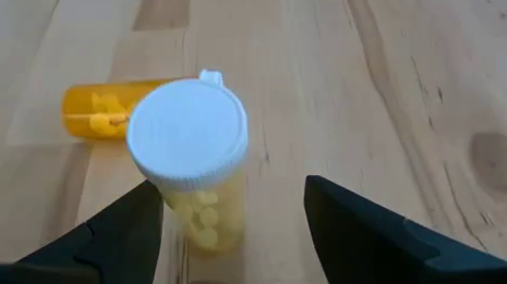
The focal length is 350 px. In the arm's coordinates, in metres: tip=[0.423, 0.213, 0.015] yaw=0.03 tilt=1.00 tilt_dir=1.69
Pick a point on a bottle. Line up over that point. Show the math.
Bottle: pixel (189, 122)
Where the gripper would land: (241, 189)
Gap right in the image ≈ -0.008 m
Gap up in the image ≈ -0.005 m (measured in the arm's xy plane; from this camera angle, the point appears above the landing spot)
Image right, in the arm's axes = (cos(yaw), sin(yaw)) = (cos(0.03), sin(0.03)) = (1.000, 0.030)
Image up, in the arm's axes = (-sin(yaw), cos(yaw)) = (-0.030, 1.000)
Move = gap right × image right + gap up × image up = -0.008 × (1.000, 0.030) + (-0.005) × (-0.030, 1.000) = (-0.008, -0.005) m
Target = tip + move = (0.423, 0.213) + (-0.008, -0.005) = (0.415, 0.208) m
Length of the move = √((-0.008)² + (-0.005)²) = 0.009 m
Already lined up (within 0.02 m)? 0.009 < 0.02, so yes
